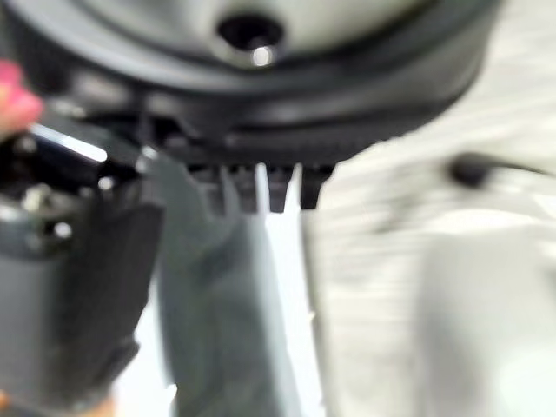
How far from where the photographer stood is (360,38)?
0.134 ft

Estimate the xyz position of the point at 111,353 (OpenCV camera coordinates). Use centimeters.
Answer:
(-4.8, 3.9, 7.6)

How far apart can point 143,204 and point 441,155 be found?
599 millimetres

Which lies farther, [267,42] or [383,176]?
[383,176]

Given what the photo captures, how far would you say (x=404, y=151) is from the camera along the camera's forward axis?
0.563 m

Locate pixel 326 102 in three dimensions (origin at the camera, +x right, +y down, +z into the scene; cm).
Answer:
(0.9, -2.0, 4.6)

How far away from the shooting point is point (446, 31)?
0.041 m

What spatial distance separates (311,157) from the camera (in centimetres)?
6.5

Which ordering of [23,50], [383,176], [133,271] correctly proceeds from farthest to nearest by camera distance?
[383,176], [133,271], [23,50]

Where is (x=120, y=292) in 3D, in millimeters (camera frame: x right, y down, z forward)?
(-43, 20, 71)

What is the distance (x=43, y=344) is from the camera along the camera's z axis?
57 millimetres

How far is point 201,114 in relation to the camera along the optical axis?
47 millimetres

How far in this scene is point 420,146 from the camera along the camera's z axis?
0.545m

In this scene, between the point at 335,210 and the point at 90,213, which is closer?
the point at 90,213

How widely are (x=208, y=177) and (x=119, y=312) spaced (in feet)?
0.172

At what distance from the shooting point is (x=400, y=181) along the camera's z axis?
0.577 meters

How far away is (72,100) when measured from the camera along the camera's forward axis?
4.6 cm

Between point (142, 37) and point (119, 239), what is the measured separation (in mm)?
45

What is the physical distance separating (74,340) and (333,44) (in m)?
0.082

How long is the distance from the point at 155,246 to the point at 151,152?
0.095ft

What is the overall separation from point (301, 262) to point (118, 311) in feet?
1.919

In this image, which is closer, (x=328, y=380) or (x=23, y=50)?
(x=23, y=50)

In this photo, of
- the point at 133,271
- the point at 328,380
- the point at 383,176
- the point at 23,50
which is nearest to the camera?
the point at 23,50
